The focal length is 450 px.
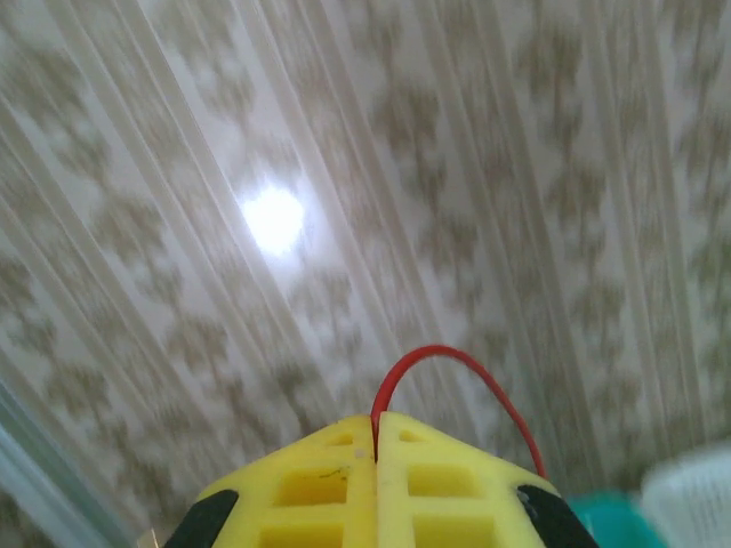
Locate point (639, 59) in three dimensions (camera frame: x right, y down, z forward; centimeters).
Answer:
(25.4, -20.2, 41.4)

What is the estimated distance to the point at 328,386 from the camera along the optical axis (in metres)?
0.504

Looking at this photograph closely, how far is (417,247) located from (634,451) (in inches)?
16.44

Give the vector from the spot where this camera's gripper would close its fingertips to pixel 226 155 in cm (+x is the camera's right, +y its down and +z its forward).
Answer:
(-13.3, -14.4, 31.5)

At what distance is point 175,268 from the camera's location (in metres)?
0.440

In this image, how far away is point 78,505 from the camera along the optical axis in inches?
19.37

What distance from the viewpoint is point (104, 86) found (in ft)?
1.242

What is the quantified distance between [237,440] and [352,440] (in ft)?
1.605

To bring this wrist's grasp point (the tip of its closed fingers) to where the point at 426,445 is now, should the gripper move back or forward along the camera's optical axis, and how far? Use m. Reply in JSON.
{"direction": "back", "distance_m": 0.017}

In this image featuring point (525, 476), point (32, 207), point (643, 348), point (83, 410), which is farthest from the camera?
point (643, 348)

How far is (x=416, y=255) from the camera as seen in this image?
1.510 ft

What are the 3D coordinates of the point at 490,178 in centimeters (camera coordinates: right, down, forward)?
(12.0, -9.5, 44.0)

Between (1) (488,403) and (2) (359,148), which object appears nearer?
(2) (359,148)

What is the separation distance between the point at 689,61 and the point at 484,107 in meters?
0.201

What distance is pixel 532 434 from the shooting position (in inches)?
21.88

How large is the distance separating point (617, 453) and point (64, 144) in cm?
71.8

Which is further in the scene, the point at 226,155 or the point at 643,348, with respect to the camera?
the point at 643,348

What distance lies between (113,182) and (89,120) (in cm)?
5.5

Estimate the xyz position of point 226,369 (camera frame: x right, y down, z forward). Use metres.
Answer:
(-0.155, 0.103, 0.484)

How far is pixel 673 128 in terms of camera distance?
0.440 metres

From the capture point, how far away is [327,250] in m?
0.449

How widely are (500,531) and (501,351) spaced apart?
47.6 cm

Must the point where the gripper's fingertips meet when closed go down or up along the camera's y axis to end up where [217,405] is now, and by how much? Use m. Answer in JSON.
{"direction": "down", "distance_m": 0.113}

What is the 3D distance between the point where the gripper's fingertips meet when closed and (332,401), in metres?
0.434

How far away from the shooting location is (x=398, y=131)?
416mm

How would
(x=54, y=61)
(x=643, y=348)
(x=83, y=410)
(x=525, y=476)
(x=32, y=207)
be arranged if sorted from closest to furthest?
(x=525, y=476) < (x=54, y=61) < (x=32, y=207) < (x=83, y=410) < (x=643, y=348)

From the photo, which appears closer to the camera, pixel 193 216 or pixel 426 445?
pixel 426 445
